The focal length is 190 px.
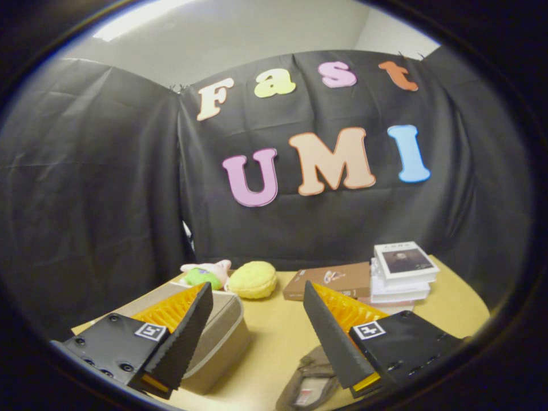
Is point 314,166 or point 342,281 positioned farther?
point 314,166

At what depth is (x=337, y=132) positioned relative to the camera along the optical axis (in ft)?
2.54

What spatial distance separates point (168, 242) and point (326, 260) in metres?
0.82

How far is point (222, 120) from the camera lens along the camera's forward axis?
0.96 metres

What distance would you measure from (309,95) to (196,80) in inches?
36.60

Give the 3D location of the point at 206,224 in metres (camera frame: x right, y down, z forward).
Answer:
(-0.398, 0.129, 1.060)

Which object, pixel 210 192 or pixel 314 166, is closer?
pixel 314 166

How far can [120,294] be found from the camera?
47.6cm

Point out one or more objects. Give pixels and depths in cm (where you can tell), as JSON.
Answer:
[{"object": "yellow plush", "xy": [253, 279], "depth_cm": 53.4}, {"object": "brown book", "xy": [334, 279], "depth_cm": 50.9}, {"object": "yellow-tan table", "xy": [273, 337], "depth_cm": 34.8}, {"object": "beige fabric storage box", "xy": [224, 334], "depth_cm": 24.7}, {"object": "pink-and-green plush", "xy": [204, 274], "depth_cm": 56.9}, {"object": "brown-grey shoe", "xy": [307, 382]}]

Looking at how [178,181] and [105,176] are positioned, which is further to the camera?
[178,181]

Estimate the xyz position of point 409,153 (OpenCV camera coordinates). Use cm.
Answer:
(61.9, -27.8, 65.6)

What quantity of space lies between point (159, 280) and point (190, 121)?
1.10m

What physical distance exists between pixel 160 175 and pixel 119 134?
367mm

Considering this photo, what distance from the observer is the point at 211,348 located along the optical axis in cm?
20.1

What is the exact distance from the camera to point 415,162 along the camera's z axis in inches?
25.54

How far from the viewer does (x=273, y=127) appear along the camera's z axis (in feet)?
2.87

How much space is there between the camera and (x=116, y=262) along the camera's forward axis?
1.710 ft

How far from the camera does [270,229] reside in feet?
3.10
